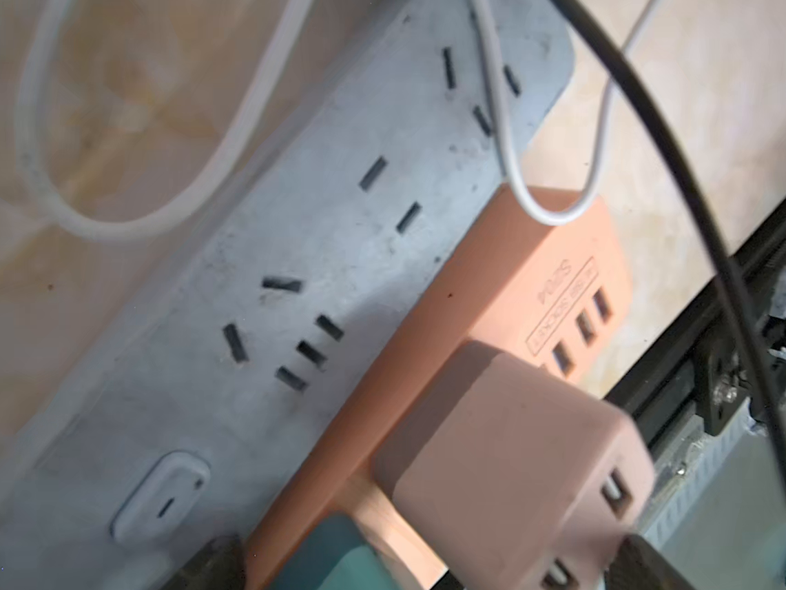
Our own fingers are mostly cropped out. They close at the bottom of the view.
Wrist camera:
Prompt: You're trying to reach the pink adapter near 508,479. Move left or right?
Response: Right

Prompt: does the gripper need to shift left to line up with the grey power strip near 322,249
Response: Yes

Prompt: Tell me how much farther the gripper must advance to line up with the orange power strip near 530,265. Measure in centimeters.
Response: Around 5.2 centimeters

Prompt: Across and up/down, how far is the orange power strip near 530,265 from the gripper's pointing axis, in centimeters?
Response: 3.1 centimeters to the right, 4.2 centimeters up

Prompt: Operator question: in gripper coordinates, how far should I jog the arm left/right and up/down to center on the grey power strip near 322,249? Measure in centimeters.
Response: 1.8 centimeters to the left, 5.6 centimeters up

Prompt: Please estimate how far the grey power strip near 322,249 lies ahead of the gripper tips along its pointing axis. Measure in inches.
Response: Around 1.0 inches

